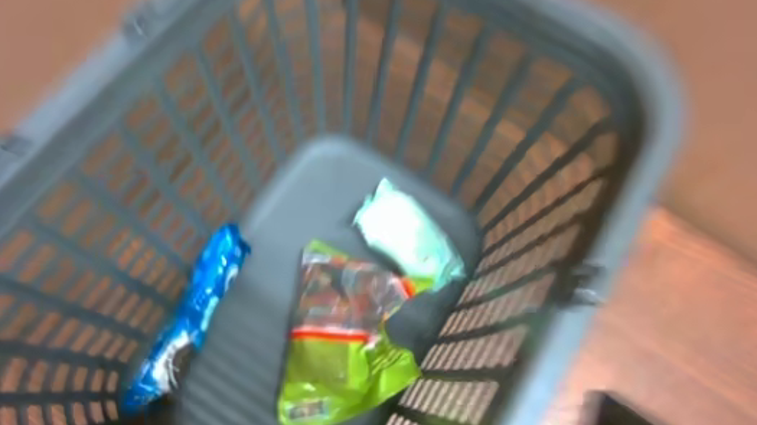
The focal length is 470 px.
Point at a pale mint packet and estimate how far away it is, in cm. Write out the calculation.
Pixel: (404, 235)
Edge pixels: (367, 197), (449, 282)
Size in pixels = √((449 − 367)² + (282 − 197)²) = 118 px
Physical size ≈ 11.9 cm
Distance from the camera = focal length × physical size / size in pixels = 470 × 11.9 / 118 = 47.4 cm
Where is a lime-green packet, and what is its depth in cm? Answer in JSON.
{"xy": [339, 356], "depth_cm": 42.9}
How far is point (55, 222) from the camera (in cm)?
26.6
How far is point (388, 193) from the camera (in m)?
0.483
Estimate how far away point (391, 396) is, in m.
0.443
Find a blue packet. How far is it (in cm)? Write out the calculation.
Pixel: (189, 329)
Edge pixels: (172, 316), (205, 334)
Size in pixels = √((205 − 172)² + (334 − 316)²) = 38 px
Physical size ≈ 3.2 cm
Distance from the camera = focal length × physical size / size in pixels = 470 × 3.2 / 38 = 39.6 cm
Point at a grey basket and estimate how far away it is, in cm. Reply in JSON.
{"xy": [591, 150], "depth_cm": 31.0}
